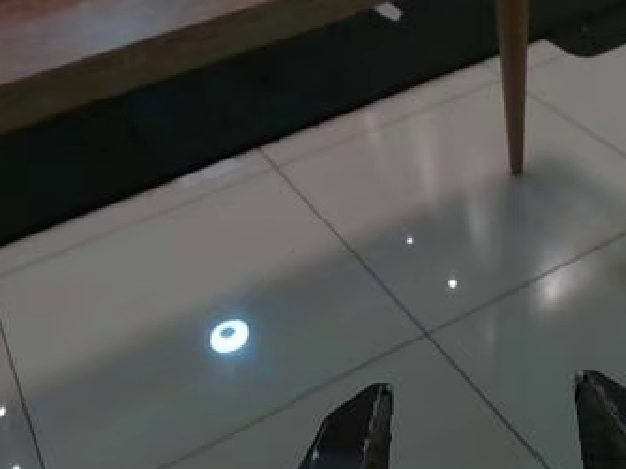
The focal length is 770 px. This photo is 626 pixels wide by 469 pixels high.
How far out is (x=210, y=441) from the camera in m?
1.06

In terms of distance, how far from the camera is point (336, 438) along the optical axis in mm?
99

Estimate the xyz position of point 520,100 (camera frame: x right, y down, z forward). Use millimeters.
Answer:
(354, -229, 1295)

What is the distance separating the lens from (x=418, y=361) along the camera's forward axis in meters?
1.11

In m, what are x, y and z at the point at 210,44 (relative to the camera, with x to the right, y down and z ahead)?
(-0.042, -0.081, 0.347)

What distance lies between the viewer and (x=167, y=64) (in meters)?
0.34

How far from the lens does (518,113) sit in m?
1.32

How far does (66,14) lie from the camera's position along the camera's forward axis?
0.37 m

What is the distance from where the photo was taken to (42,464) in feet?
3.54

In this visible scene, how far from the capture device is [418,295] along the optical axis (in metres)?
1.22

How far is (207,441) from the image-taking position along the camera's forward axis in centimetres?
106.1
